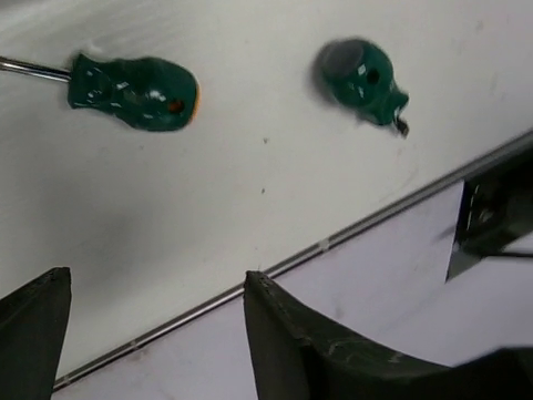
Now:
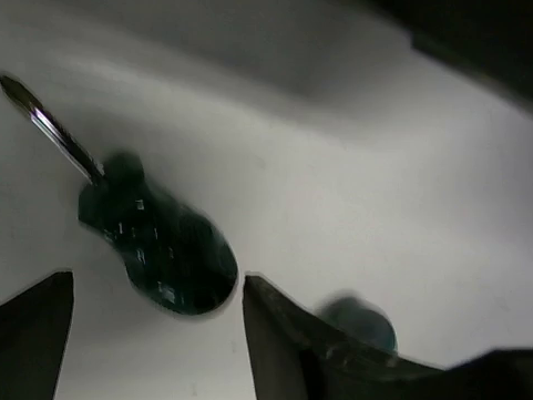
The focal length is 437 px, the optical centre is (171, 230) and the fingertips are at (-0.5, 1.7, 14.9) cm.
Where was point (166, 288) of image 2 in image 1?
[144, 113]
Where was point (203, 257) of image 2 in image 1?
[155, 80]
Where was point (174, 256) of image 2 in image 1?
[135, 92]
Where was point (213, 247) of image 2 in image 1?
[157, 70]
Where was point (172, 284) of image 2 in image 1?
[148, 109]
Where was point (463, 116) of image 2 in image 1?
out of view
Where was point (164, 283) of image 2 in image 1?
[143, 111]
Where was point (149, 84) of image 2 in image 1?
[54, 2]
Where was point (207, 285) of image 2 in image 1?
[171, 95]
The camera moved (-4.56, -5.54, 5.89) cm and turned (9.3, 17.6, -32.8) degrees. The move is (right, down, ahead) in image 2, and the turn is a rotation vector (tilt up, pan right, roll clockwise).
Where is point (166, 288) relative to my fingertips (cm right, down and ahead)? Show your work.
Same point in image 1: (144, 113)
Lens distortion: small
With the camera's turn undone = (144, 113) rotated by (-9.3, -17.6, 32.8) degrees = (64, 146)
Disparity in y = 146 - 288 = -142 px
Pixels from centre = 146 - 230 = -84 px
Depth = (focal length * move down - pixels from centre * move ahead) / disparity = (437 * (-5.54) - (-84) * 5.89) / (-142) = (-2420.98 - (-494.76)) / (-142) = -1926.22 / (-142) = 13.6 cm
Right of the camera = (x - centre x) * depth / focal length = (166 - 171) * 13.6 / 437 = -0.2 cm
Down from the camera = (y - centre y) * depth / focal length = (288 - 230) * 13.6 / 437 = 1.8 cm
Offset = (right, down, depth) - fingertips = (-0.2, 1.8, 13.6) - (-0.5, 1.7, 14.9) = (0.3, 0.1, -1.3) cm
If I closed now, would that point be between the fingertips? maybe
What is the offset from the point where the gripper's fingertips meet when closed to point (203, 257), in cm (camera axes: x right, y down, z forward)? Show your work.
Same point in image 1: (155, 80)
Lens distortion: small
With the camera's turn undone = (155, 80) rotated by (-9.3, -17.6, 32.8) degrees = (91, 127)
Disparity in y = 127 - 257 = -130 px
Pixels from centre = 127 - 230 = -103 px
Depth = (focal length * move down - pixels from centre * move ahead) / disparity = (437 * (-5.54) - (-103) * 5.89) / (-130) = (-2420.98 - (-606.67)) / (-130) = -1814.31 / (-130) = 14.0 cm
Right of the camera = (x - centre x) * depth / focal length = (203 - 171) * 14.0 / 437 = 1.0 cm
Down from the camera = (y - centre y) * depth / focal length = (257 - 230) * 14.0 / 437 = 0.9 cm
Offset = (right, down, depth) - fingertips = (1.0, 0.9, 14.0) - (-0.5, 1.7, 14.9) = (1.5, -0.8, -0.9) cm
If I closed now, would that point be between the fingertips? maybe
